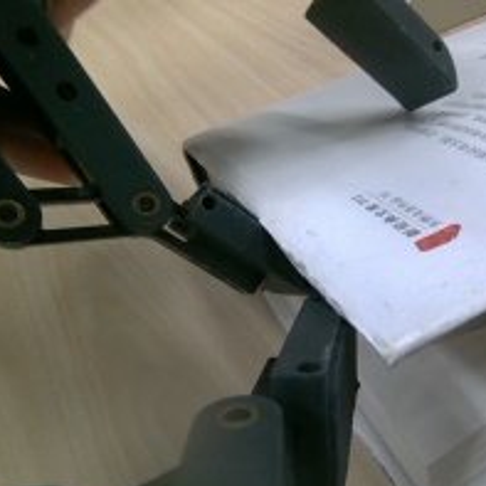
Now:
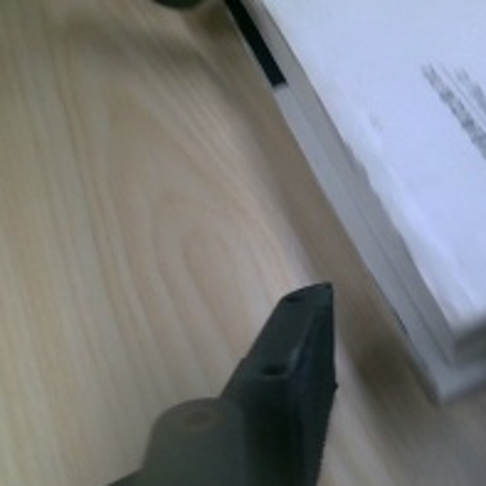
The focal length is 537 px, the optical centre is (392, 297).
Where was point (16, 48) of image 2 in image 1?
[20, 265]
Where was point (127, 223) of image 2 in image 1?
[112, 395]
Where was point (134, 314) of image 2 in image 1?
[121, 467]
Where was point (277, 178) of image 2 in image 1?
[225, 342]
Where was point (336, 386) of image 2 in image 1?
on the gripper
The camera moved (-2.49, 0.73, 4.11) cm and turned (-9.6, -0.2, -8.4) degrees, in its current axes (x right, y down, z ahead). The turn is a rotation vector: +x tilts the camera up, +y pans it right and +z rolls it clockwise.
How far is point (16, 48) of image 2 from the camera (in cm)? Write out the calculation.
Same point in image 1: (20, 265)
Lens distortion: too large to triangulate
Depth by eye ≈ 15.7 cm
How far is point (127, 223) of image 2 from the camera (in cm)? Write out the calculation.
Same point in image 1: (112, 395)
Lens distortion: small
With the camera's turn undone = (112, 395) rotated by (9.6, 0.2, 8.4) degrees = (113, 263)
Parallax in y = 263 - 223 = 40 px
Pixels from centre = 263 - 297 = -34 px
Depth = (focal length · move down - pixels from centre · move ahead) / parallax = (537 · 0.73 - (-34) · 4.11) / 40 = (392.01 - (-139.74)) / 40 = 531.75 / 40 = 13.3 cm
